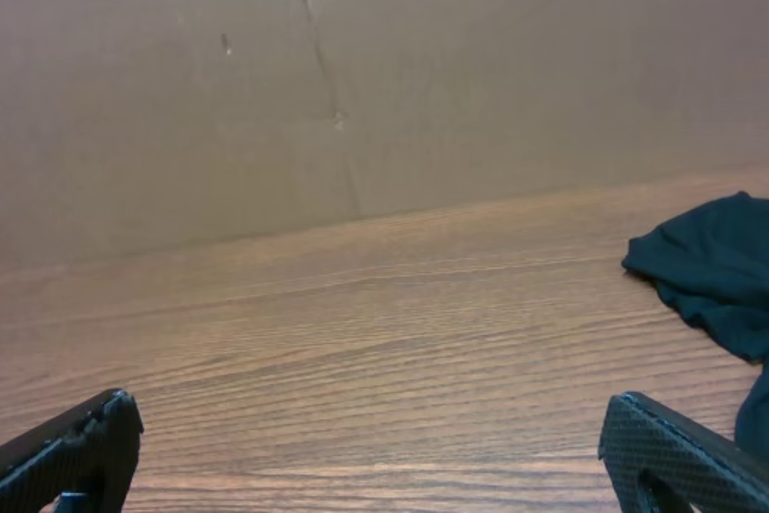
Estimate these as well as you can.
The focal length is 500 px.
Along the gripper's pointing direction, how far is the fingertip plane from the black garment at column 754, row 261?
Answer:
It's 0.265 m.
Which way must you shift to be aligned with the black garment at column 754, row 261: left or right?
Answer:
Right, I think.
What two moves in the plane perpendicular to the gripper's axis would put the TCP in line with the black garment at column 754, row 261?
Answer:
Move the gripper 0.293 m right and 0.105 m down.
